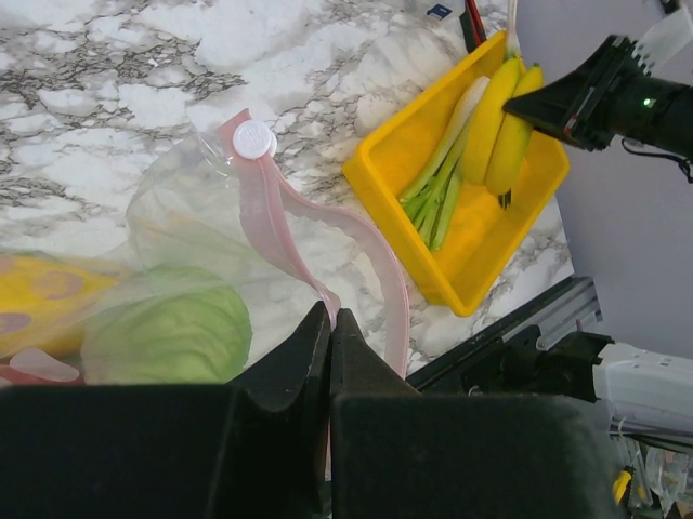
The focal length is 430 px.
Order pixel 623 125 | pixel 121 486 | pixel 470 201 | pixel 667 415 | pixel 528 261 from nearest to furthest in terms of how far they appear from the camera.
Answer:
pixel 121 486
pixel 623 125
pixel 667 415
pixel 470 201
pixel 528 261

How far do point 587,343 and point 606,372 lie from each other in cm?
5.7

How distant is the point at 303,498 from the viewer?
0.073 metres

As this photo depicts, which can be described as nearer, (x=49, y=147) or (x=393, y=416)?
(x=393, y=416)

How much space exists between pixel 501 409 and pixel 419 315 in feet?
1.739

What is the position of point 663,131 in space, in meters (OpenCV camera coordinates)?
(0.280, -0.119, 0.375)

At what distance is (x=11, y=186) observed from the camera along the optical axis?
321mm

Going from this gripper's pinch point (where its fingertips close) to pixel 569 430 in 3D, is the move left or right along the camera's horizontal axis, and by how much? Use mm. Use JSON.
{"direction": "right", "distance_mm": 23}

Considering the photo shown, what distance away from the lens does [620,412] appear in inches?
32.29

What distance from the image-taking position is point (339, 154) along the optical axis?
0.503m

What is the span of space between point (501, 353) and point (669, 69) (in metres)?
0.493

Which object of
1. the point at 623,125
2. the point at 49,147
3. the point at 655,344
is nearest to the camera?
the point at 49,147

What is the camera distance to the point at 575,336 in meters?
0.568

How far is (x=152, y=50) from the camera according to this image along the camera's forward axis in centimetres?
38.9

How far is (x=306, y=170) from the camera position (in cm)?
47.4

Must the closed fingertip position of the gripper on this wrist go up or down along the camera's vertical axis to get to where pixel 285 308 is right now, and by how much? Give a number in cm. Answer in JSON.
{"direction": "down", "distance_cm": 2.7}

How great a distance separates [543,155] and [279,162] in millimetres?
470

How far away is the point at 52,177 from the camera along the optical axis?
1.102ft

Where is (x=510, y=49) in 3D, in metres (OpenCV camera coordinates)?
(0.238, -0.319, 0.621)

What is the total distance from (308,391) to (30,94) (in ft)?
1.274

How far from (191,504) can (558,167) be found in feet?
2.515

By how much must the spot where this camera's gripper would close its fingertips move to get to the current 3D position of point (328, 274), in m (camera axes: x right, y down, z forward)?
(-0.017, -0.008, 0.330)

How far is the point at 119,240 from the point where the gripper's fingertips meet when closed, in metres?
0.286

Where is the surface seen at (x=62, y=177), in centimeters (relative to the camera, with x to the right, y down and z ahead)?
(-23.3, -7.0, 34.0)

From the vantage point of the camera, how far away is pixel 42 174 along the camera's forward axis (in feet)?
1.091

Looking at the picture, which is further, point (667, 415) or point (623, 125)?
point (667, 415)

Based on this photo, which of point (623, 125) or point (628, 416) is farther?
point (628, 416)
